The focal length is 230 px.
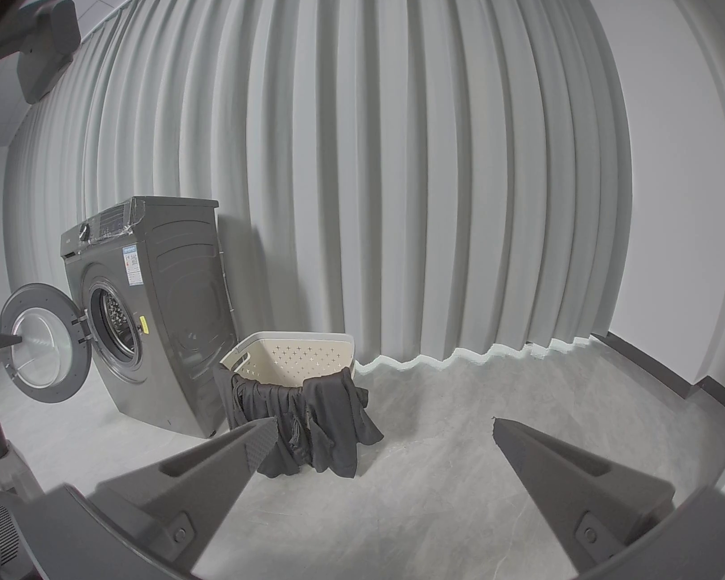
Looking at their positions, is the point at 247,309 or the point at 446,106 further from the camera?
the point at 247,309

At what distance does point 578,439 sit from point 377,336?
99.9 cm

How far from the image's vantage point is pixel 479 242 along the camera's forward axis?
1.023 metres

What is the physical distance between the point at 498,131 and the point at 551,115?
381mm

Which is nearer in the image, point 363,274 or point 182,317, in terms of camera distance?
point 182,317

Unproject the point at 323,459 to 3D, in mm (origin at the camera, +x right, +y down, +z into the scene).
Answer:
(-111, 445, 522)

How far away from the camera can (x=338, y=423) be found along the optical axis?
52.5 cm

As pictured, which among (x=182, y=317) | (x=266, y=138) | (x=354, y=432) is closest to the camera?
(x=354, y=432)

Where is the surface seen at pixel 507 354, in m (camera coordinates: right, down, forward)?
(0.833, 0.367, 1.166)

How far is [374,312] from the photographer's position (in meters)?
1.117

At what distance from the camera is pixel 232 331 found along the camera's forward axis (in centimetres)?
96.0

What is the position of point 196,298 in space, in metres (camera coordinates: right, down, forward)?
(-0.597, 0.023, 0.739)

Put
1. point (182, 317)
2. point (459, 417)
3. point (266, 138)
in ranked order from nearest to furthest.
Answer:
point (182, 317) < point (459, 417) < point (266, 138)

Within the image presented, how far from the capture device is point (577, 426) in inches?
23.42

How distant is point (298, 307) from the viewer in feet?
3.800

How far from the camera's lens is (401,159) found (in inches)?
35.92

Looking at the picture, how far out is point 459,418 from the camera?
778 mm

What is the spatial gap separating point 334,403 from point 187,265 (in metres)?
0.670

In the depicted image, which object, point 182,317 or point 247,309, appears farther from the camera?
point 247,309

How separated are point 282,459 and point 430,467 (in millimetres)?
451

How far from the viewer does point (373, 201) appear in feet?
3.235

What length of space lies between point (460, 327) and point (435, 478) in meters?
0.788

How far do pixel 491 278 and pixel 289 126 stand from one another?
119.9 centimetres
